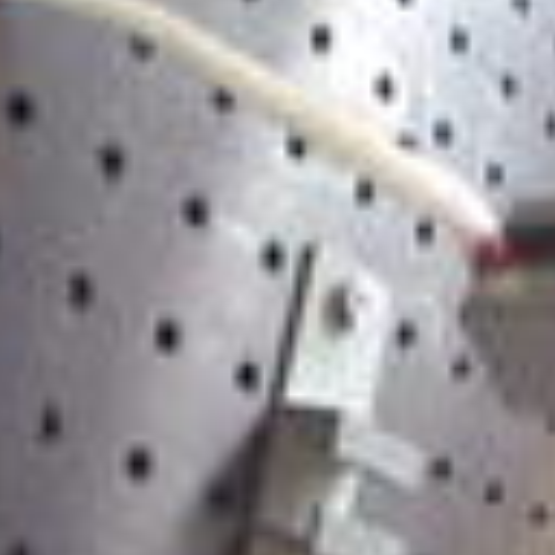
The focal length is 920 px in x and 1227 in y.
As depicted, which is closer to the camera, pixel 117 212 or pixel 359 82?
pixel 117 212

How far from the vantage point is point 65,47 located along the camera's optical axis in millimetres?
208

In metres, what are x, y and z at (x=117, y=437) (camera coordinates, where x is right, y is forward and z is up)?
(-0.038, 0.214, -0.029)

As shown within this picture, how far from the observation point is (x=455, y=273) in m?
0.28

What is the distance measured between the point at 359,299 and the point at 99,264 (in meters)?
0.07

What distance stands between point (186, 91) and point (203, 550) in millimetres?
87

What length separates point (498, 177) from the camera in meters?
0.29

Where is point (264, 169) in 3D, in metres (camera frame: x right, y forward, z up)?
(-0.003, 0.239, 0.021)

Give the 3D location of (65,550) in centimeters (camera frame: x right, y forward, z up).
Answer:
(-5.0, 20.5, -4.8)

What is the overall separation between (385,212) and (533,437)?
0.09 m

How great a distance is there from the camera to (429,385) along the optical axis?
0.27 meters

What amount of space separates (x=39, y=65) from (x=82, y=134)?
1.6 centimetres

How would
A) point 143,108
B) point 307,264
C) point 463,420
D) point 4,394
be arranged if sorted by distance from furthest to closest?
point 463,420 → point 307,264 → point 143,108 → point 4,394

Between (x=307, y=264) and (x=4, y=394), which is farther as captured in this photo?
(x=307, y=264)

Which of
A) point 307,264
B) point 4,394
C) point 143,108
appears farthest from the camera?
point 307,264

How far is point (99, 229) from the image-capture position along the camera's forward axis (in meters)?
0.21

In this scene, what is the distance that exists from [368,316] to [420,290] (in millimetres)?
30

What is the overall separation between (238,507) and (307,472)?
0.02 m

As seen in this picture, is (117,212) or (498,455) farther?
(498,455)

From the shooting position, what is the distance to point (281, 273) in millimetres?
242

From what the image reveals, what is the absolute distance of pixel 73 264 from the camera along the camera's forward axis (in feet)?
0.68

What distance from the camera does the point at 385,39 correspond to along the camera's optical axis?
26.3 centimetres

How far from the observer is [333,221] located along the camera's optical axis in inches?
9.89
